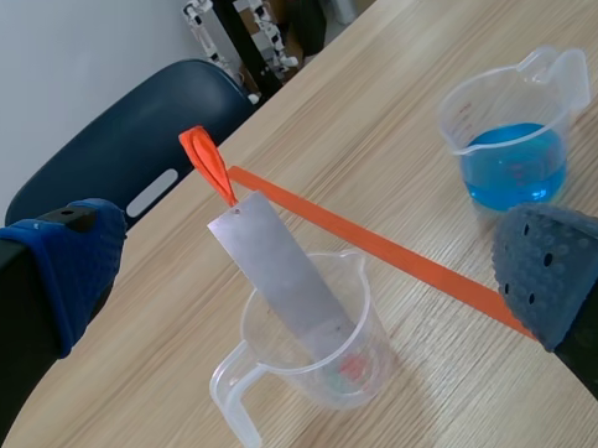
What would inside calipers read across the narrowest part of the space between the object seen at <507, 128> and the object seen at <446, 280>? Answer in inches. ~2.2 inches.
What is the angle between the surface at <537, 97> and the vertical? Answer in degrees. ~6°.
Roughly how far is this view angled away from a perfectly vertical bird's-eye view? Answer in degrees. ~49°.
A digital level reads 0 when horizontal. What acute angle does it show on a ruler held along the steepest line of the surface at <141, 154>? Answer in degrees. ~71°.
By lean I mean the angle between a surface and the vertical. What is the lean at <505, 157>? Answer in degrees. ~2°.
